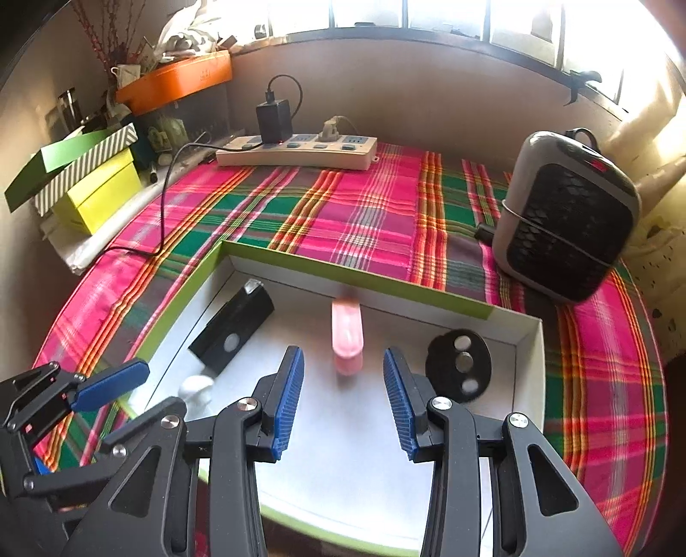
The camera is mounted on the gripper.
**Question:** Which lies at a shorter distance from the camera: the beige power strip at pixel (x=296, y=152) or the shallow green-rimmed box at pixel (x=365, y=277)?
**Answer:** shallow green-rimmed box

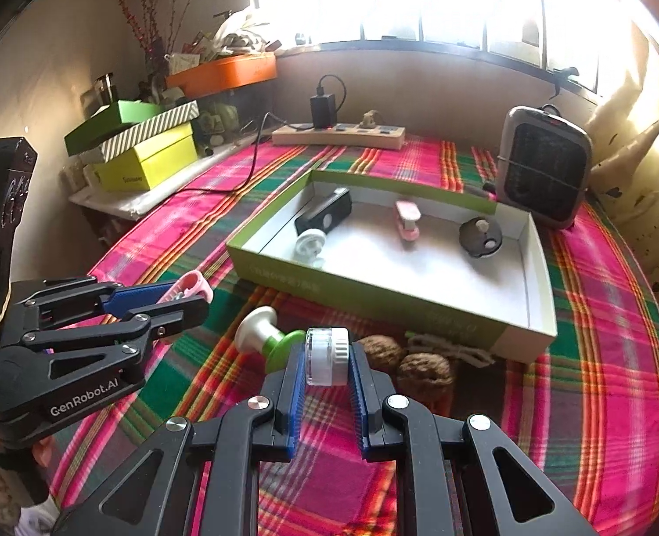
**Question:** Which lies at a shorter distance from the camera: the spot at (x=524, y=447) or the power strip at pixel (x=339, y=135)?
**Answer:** spot at (x=524, y=447)

